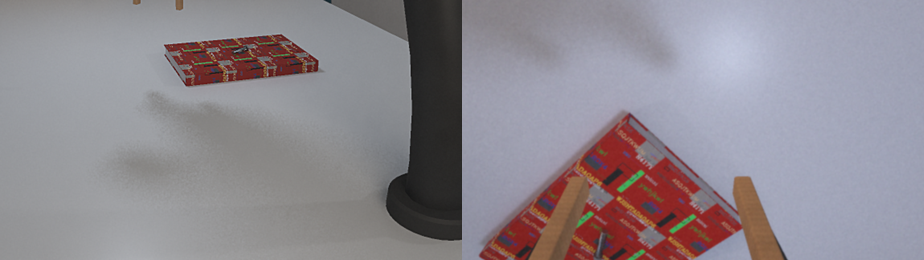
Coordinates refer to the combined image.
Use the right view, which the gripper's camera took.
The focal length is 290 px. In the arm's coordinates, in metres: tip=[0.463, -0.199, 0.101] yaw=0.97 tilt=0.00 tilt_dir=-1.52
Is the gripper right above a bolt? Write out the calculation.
Bolt: at (600, 246)
Where the gripper would land: (666, 90)
Gap right in the picture ≈ -0.062 m
Gap up in the picture ≈ -0.143 m
Picture right, in the arm's axes = (cos(yaw), sin(yaw)) = (cos(0.97), sin(0.97)) = (0.565, 0.825)
Picture up, in the arm's axes = (-sin(yaw), cos(yaw)) = (-0.825, 0.565)
Move = gap right × picture right + gap up × picture up = -0.062 × (0.565, 0.825) + (-0.143) × (-0.825, 0.565) = (0.083, -0.132) m
Target = tip + move = (0.463, -0.199) + (0.083, -0.132) = (0.546, -0.331) m
Length of the move = √(0.083² + (-0.132)²) = 0.156 m
Lined up (within 0.02 m)? 0.156 ≥ 0.02, so no
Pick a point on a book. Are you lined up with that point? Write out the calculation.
Book: at (636, 216)
Where the gripper would land: (666, 90)
Gap right in the picture ≈ -0.028 m
Gap up in the picture ≈ -0.114 m
Picture right, in the arm's axes = (cos(yaw), sin(yaw)) = (cos(0.97), sin(0.97)) = (0.565, 0.825)
Picture up, in the arm's axes = (-sin(yaw), cos(yaw)) = (-0.825, 0.565)
Move = gap right × picture right + gap up × picture up = -0.028 × (0.565, 0.825) + (-0.114) × (-0.825, 0.565) = (0.078, -0.088) m
Target = tip + move = (0.463, -0.199) + (0.078, -0.088) = (0.541, -0.287) m
Length of the move = √(0.078² + (-0.088)²) = 0.118 m
Lined up (within 0.02 m)? 0.118 ≥ 0.02, so no
